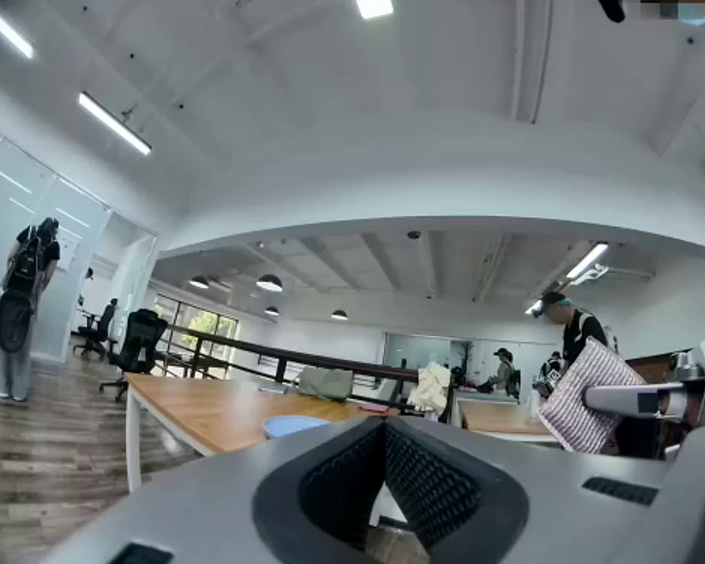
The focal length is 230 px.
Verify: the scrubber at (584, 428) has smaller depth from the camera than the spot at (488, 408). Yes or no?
Yes

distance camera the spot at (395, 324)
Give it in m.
Roughly 5.976 meters from the viewpoint.

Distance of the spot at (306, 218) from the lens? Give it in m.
About 2.126 meters from the camera.

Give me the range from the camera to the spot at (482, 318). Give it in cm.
That's 534.3 centimeters.

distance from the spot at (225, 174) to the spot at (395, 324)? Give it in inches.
~198.5 inches

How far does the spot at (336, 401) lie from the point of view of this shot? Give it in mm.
1157 millimeters from the camera.

